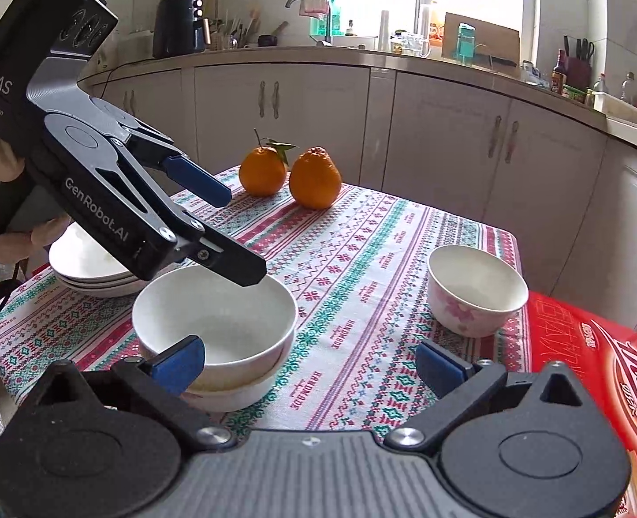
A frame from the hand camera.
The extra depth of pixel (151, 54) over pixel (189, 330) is 1.011 m.
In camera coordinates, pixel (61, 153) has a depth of 0.085 m.
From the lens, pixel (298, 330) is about 0.296 m away.
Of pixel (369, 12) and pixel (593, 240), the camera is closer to pixel (593, 240).
